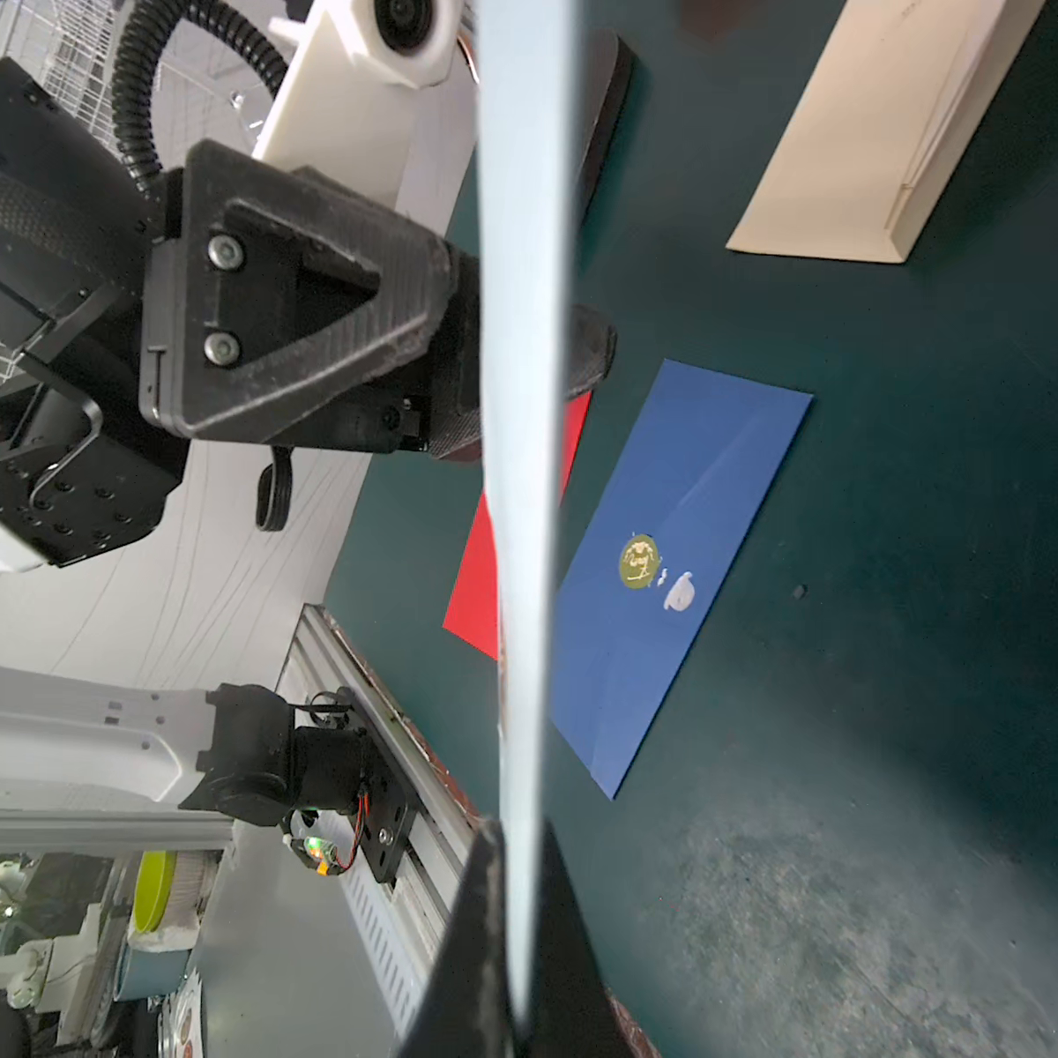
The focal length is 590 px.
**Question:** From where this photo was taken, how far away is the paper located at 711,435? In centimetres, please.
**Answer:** 32.6 centimetres.

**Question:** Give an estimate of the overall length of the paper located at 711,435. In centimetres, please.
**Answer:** 21.3 centimetres.

